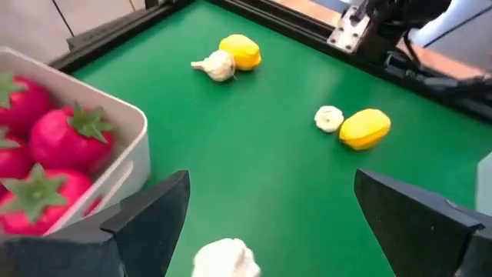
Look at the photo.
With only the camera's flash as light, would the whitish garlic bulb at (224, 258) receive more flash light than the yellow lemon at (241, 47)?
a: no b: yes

b

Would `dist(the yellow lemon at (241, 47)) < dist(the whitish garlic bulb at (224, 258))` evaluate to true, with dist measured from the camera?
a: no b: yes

a

